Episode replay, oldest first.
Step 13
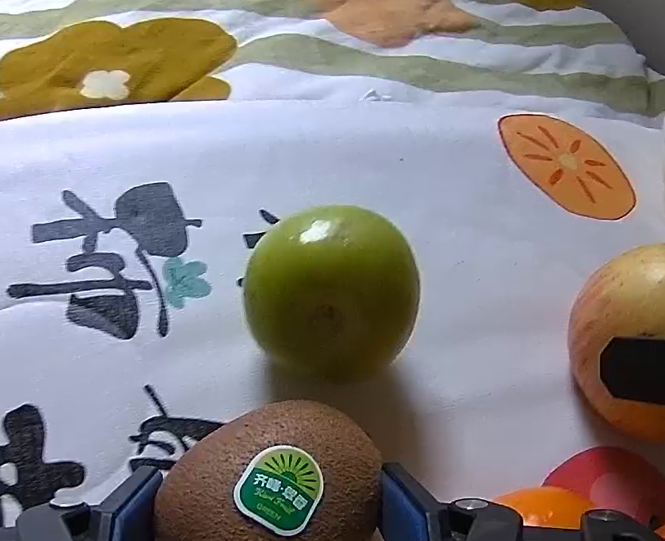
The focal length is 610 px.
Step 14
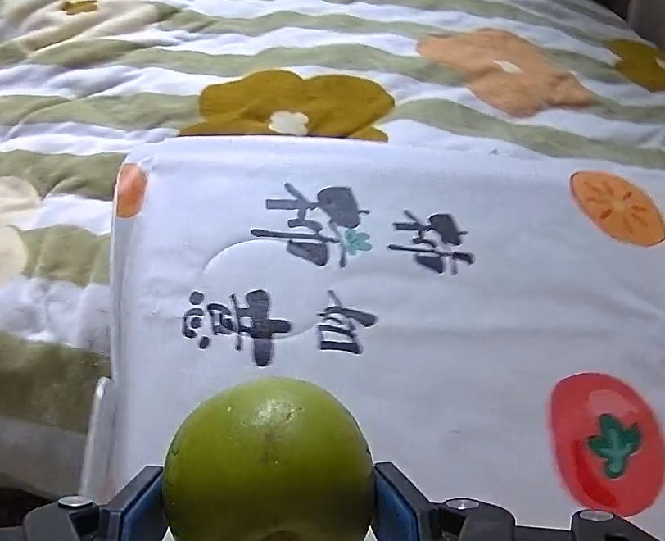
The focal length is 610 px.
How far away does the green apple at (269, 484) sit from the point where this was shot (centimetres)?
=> I'd say 11.5cm.
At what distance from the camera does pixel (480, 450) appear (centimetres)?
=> Roughly 27.2cm.
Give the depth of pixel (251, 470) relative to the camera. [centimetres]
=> I'd estimate 11.6cm.
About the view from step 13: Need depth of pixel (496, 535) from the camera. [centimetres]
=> Looks like 8.9cm.
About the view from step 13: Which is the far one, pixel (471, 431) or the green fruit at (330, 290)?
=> Pixel (471, 431) is deeper.
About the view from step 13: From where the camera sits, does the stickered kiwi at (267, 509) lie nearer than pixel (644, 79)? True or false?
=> true
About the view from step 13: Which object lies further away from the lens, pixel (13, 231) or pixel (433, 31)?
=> Pixel (433, 31).
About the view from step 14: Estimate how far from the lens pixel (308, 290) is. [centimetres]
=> 32.2cm.
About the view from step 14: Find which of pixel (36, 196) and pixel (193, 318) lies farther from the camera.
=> pixel (36, 196)
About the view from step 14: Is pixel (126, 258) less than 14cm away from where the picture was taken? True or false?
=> false
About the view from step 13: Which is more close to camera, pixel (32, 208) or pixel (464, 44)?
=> Looks like pixel (32, 208).
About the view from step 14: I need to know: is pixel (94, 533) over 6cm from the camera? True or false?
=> true
